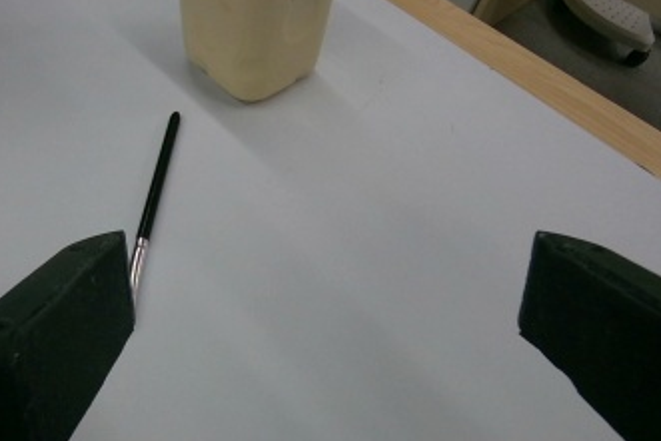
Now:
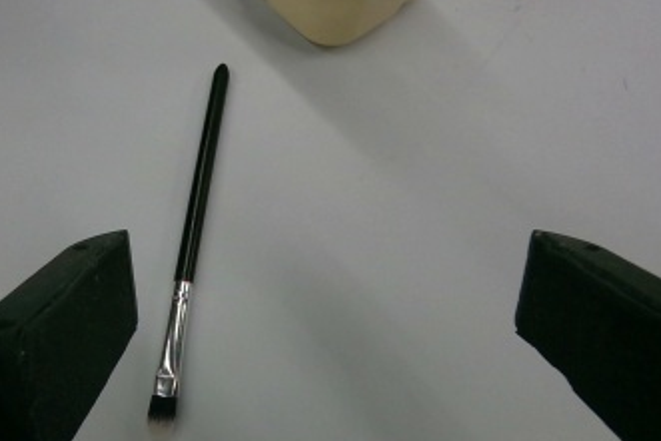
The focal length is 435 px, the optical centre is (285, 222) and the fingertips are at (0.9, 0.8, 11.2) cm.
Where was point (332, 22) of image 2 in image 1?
[252, 84]
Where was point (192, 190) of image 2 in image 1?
[146, 203]
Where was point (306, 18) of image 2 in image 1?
[234, 82]
